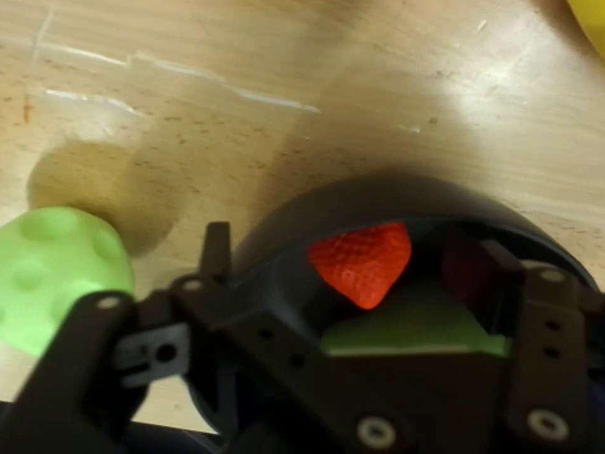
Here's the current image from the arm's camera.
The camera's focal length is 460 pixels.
**Question:** Find the depth of the pale green dimpled toy at [41, 272]. Round it.
**Answer:** 7 in.

**Question:** How far is the point at [292, 350] from where the picture was taken? Round it.
**Answer:** 3 in.

**Question:** Checking: how far is the point at [415, 307] from my camera right now? Round it.
**Answer:** 9 in.

